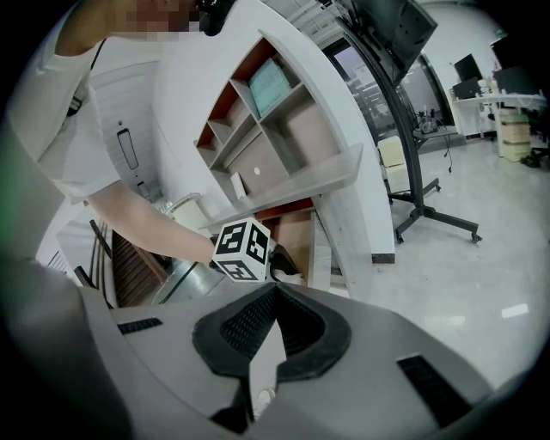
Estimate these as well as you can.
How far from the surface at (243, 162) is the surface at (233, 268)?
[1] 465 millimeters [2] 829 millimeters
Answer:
[2]
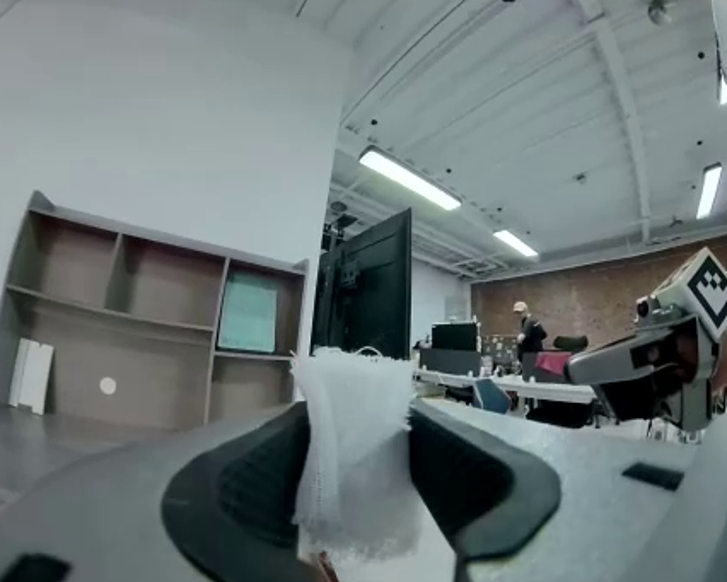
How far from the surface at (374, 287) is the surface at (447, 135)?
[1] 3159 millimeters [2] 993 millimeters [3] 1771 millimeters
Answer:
[3]
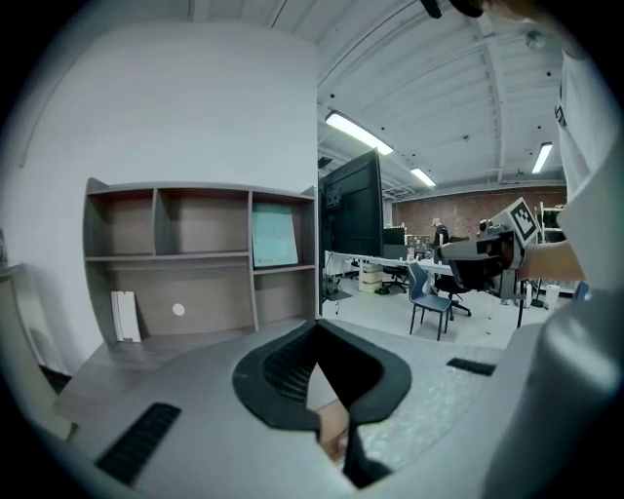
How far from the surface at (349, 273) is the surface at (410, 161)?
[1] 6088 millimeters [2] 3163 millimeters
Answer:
[2]
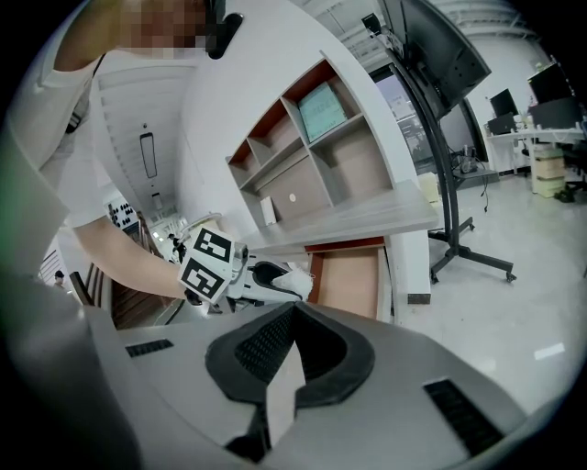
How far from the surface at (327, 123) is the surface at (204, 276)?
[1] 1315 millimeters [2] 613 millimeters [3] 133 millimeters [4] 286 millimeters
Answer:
[2]
